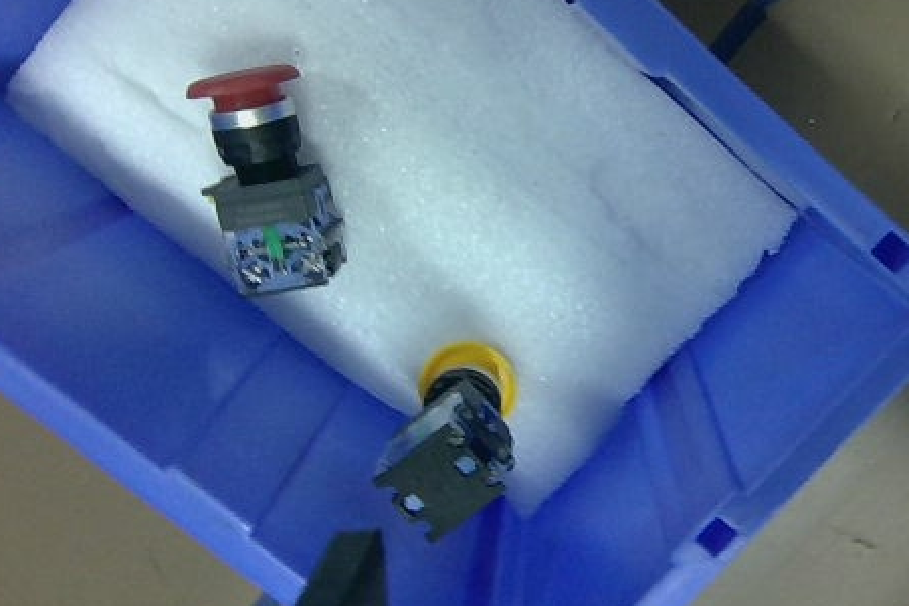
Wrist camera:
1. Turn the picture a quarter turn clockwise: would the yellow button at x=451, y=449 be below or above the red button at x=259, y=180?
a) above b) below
b
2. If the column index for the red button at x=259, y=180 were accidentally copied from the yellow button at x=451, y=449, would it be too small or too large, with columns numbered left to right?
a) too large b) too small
a
